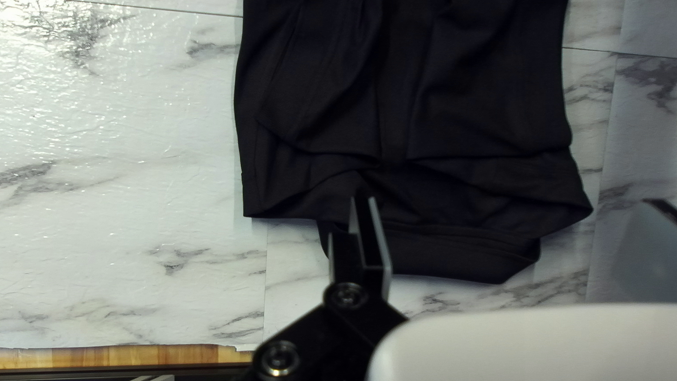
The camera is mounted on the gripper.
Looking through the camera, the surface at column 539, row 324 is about 0.079 m away.
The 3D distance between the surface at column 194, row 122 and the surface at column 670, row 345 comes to 0.340 m.
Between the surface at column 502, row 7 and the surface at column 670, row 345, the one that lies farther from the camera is the surface at column 502, row 7.
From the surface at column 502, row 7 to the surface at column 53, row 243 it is 0.403 m.
